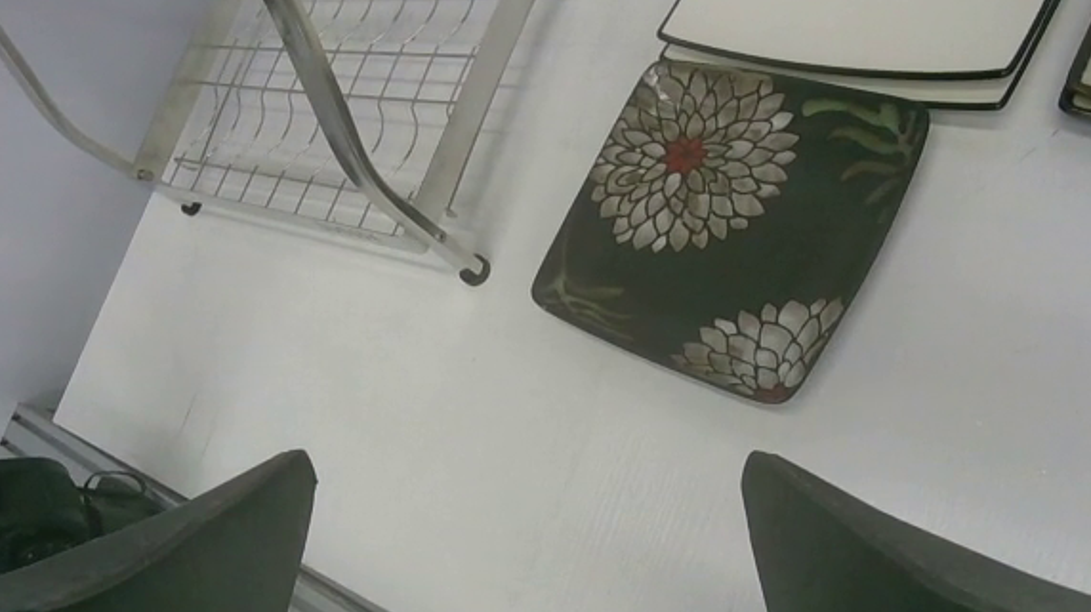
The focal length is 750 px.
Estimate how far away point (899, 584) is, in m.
0.087
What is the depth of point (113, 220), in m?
0.830
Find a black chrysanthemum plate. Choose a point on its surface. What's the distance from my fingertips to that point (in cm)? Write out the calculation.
Where the fingertips would meet: at (521, 473), depth ≈ 14.9 cm
Black chrysanthemum plate: at (731, 214), depth ≈ 46.2 cm
Forward = object depth - fingertip depth = 46.2 - 14.9 = 31.3 cm
Right of the fingertips ≈ 12.7 cm
Down from the fingertips ≈ -12.4 cm
Distance = √(forward² + right² + down²) = √(31.3² + 12.7² + (-12.4)²) = 36.0 cm
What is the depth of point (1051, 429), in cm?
35.9
